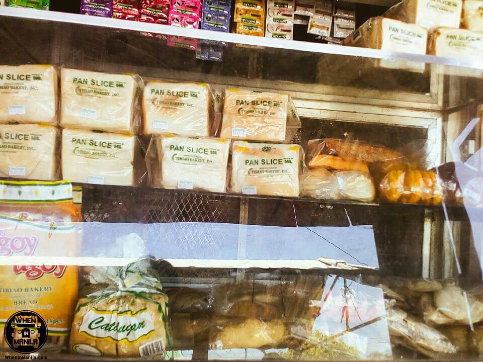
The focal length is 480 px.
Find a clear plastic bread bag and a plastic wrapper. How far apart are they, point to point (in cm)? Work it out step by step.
Clear plastic bread bag: at (187, 163), depth ≈ 84.5 cm
Plastic wrapper: at (123, 313), depth ≈ 79.3 cm
Difference across the image ≈ 26.8 cm
Depth difference = 84.5 - 79.3 = 5.2 cm
Straight-line distance = √(difference across the image² + depth difference²) = √(26.8² + 5.2²) = 27.3 cm
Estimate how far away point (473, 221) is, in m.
0.924
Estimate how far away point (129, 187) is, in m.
0.848
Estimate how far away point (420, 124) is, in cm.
99.7
